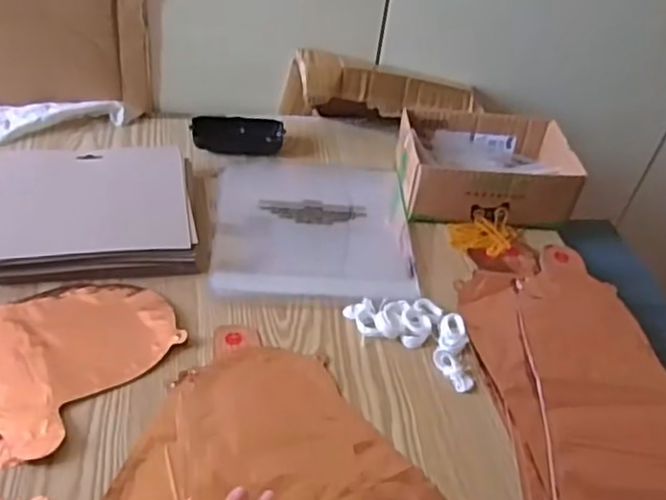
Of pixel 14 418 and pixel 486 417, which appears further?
pixel 486 417

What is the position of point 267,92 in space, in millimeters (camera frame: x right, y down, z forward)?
(-87, -206, 868)

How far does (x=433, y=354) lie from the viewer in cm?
57.8

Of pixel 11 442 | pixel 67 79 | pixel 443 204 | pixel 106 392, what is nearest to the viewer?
pixel 11 442

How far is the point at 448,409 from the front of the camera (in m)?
0.551

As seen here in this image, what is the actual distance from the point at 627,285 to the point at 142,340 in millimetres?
484

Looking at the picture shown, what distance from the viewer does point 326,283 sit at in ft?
2.117

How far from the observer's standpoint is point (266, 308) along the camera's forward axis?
61.3 centimetres

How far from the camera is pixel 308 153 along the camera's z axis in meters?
0.819

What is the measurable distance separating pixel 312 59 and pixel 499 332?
0.419 metres

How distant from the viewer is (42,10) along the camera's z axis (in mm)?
737

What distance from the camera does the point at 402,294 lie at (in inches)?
25.15

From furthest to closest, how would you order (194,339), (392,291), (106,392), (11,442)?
(392,291), (194,339), (106,392), (11,442)

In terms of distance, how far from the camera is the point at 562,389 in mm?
573

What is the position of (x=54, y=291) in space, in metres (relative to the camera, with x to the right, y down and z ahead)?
(-0.260, 0.038, 0.599)

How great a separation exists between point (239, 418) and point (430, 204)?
12.91 inches

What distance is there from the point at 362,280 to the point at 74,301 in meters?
0.273

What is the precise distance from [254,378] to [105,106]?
44.6 cm

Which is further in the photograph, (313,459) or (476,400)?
(476,400)

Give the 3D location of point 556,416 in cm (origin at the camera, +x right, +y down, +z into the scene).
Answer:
(18.6, 13.9, 55.1)

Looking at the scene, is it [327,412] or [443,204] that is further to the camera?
[443,204]

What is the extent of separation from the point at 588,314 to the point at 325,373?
266mm

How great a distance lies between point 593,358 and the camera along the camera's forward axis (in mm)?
601
